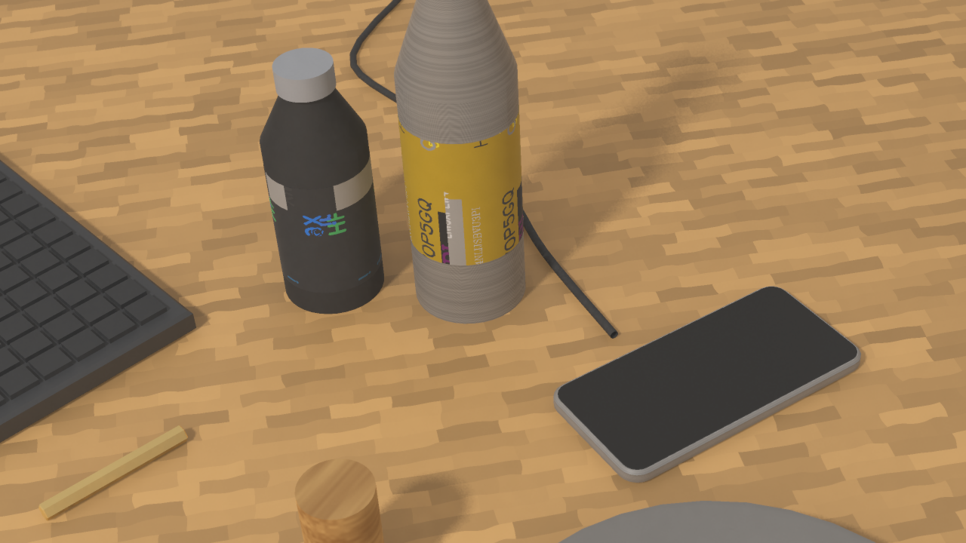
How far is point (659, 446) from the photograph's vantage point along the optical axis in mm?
674

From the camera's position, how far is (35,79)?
0.973m

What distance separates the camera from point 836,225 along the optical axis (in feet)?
2.654

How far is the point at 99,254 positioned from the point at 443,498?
0.258 meters

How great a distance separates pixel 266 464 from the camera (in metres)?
0.688

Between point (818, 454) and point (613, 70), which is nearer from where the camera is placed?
point (818, 454)

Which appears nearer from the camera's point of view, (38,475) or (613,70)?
(38,475)

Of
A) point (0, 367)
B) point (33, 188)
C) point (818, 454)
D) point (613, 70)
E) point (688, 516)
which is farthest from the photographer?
point (613, 70)

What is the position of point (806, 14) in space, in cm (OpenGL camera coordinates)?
(22.3, 17.7, -99.1)

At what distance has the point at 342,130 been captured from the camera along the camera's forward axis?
28.06 inches

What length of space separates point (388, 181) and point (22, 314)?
0.227m

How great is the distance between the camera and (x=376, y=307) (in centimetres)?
77.4

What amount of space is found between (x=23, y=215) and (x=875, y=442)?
0.486 m

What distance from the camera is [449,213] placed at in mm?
714

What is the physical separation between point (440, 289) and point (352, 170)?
0.079m

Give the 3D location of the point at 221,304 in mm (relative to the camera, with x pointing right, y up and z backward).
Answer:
(-142, -18, -782)

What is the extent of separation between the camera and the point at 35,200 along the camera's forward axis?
0.841m

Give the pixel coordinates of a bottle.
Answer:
[321,188]
